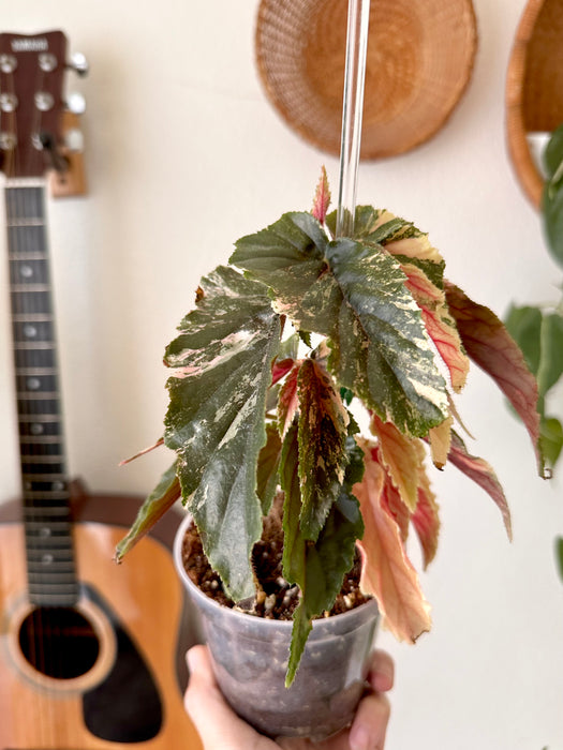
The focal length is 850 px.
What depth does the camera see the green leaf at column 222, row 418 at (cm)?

about 37.7 cm

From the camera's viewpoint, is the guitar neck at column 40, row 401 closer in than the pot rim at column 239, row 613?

nope

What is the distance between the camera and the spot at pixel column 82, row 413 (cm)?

about 93.6 cm

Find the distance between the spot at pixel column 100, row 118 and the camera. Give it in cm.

about 82.8 cm

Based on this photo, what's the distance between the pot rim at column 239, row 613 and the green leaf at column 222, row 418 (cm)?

about 14.0 cm

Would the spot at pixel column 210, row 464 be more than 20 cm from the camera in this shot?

yep

